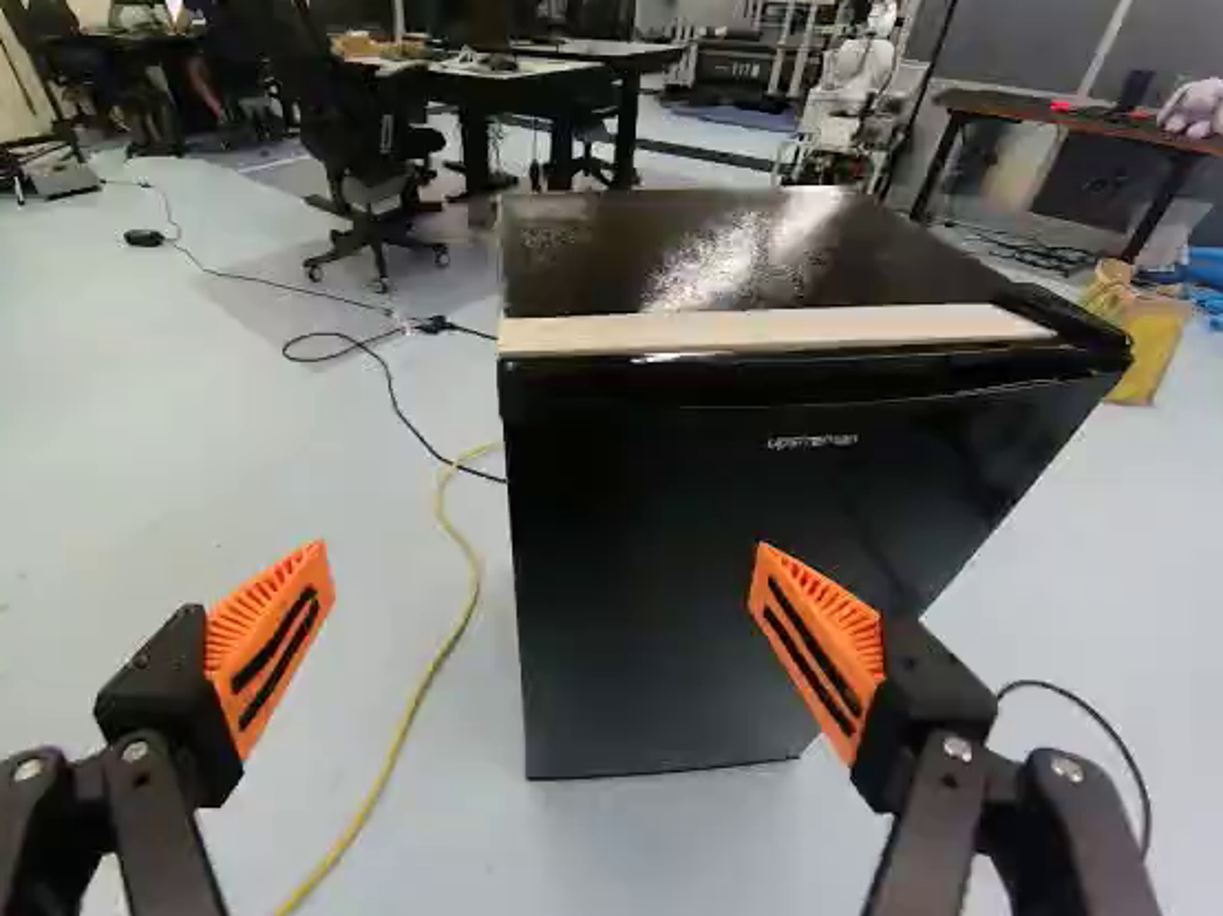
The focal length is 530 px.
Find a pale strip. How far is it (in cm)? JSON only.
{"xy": [764, 329], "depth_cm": 39.3}
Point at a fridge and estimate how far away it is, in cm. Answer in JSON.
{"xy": [696, 581], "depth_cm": 50.4}
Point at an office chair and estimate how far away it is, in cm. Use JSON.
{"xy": [358, 118], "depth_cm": 171.9}
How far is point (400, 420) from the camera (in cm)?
155.5
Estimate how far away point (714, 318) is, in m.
0.41
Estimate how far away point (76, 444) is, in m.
1.49
